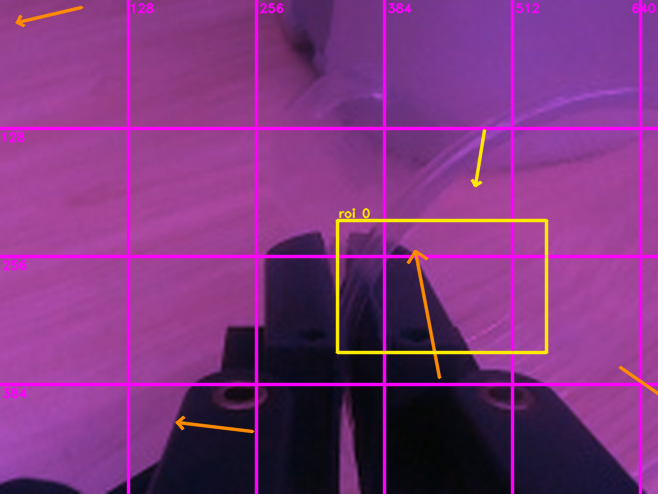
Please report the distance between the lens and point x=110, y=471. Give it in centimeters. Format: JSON {"estimate_cm": 17.4}
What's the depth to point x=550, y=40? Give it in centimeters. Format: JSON {"estimate_cm": 22.6}
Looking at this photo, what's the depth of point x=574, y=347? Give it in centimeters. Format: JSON {"estimate_cm": 22.6}
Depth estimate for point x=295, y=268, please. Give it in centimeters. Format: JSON {"estimate_cm": 10.4}
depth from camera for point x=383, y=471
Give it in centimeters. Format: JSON {"estimate_cm": 8.3}
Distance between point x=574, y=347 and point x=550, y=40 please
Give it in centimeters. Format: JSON {"estimate_cm": 10.2}
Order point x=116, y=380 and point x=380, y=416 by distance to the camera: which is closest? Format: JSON {"estimate": "point x=380, y=416"}
